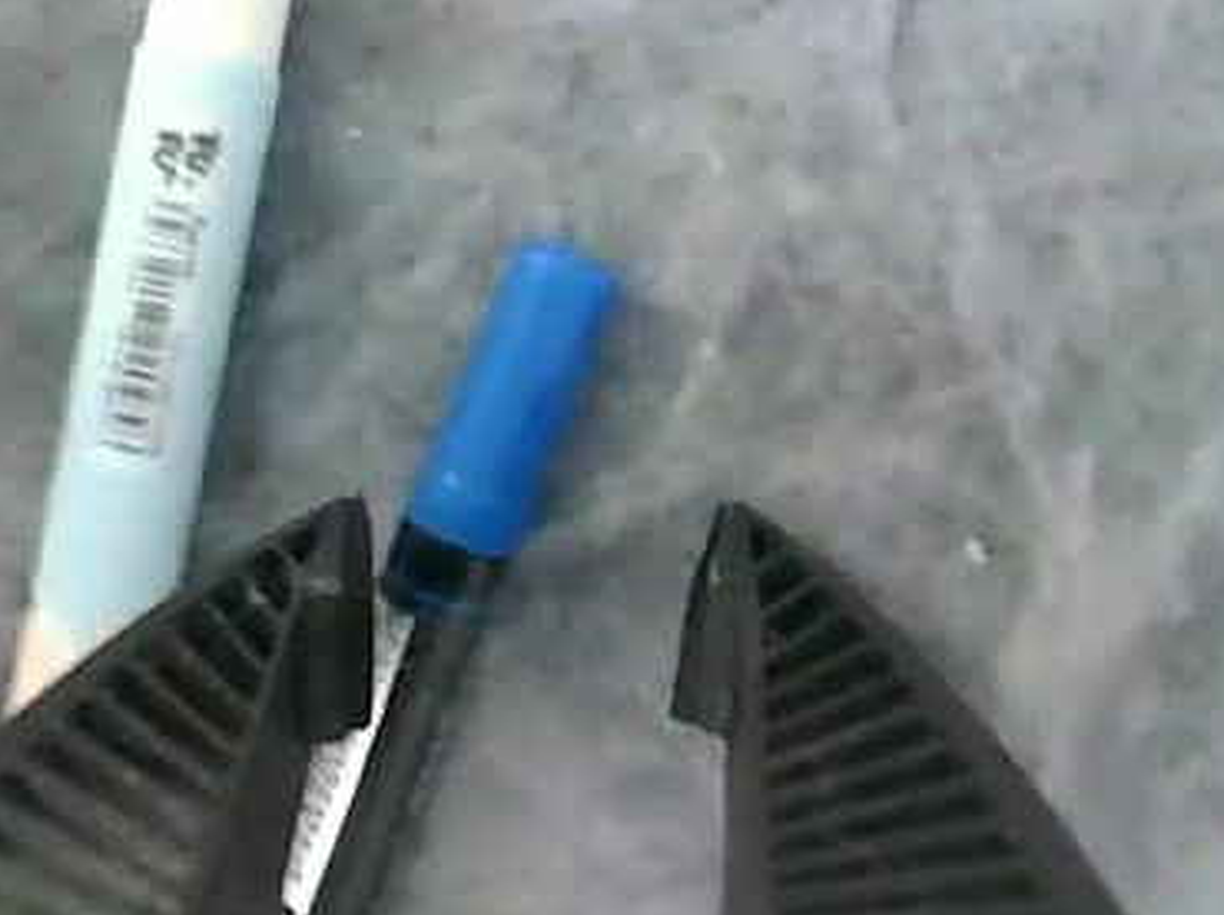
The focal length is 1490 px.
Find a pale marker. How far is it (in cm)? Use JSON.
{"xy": [174, 296], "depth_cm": 12.2}
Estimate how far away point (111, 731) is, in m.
0.100
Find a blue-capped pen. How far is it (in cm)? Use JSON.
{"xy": [512, 389], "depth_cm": 12.3}
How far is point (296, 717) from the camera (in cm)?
11.3
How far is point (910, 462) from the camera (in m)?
0.126
